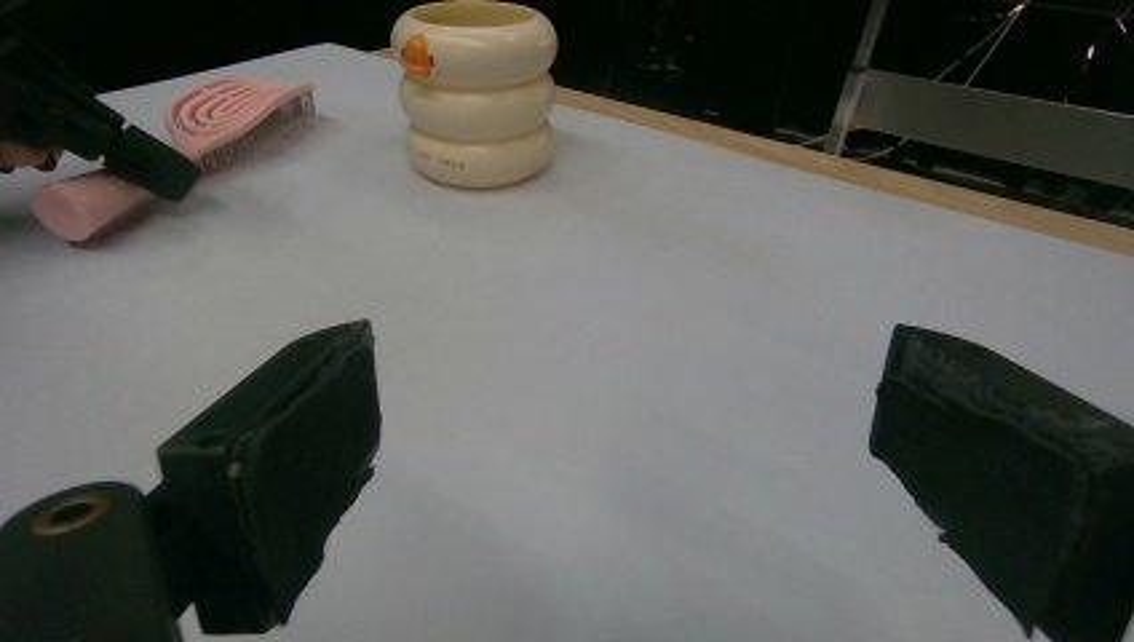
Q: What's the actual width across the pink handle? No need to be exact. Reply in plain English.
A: roughly 28 mm
